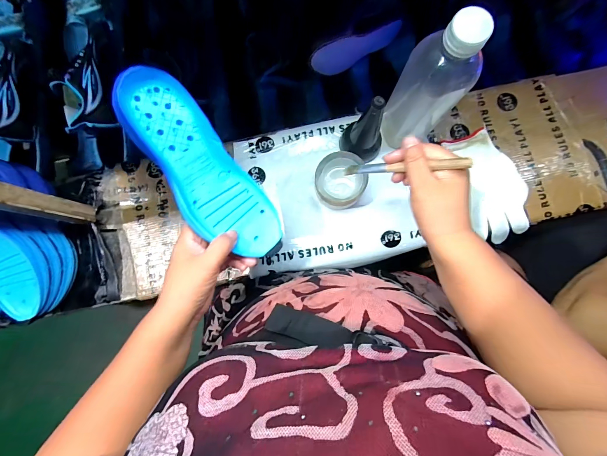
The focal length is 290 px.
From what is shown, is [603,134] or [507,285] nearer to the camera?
[507,285]

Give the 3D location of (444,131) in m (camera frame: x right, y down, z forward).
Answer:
(0.248, -0.169, 0.518)

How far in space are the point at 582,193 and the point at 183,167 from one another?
24.73 inches

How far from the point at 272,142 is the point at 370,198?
0.198 m

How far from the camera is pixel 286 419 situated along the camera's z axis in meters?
0.182

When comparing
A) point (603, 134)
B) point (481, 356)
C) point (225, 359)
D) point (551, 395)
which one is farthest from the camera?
point (603, 134)

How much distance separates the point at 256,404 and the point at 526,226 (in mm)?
514

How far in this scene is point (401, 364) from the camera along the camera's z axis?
0.223 m

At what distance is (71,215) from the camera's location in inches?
16.68

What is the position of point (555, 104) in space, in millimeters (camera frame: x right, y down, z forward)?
(442, -215, 516)

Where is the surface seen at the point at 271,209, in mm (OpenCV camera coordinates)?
(-41, -23, 375)

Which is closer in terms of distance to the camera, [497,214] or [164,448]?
[164,448]

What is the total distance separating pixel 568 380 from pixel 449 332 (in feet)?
0.328

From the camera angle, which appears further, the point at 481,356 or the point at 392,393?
the point at 481,356

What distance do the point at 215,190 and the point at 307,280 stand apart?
161 millimetres

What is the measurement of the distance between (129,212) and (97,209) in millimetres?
50

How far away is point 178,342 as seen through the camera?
32.3 cm

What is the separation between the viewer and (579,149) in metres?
0.502

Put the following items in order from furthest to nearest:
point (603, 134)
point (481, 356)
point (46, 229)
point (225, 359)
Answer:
point (603, 134) > point (46, 229) > point (481, 356) > point (225, 359)

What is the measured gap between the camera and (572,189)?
499 mm

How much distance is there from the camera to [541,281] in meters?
0.605

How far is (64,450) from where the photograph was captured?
28.1cm

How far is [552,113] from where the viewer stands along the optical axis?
513 millimetres
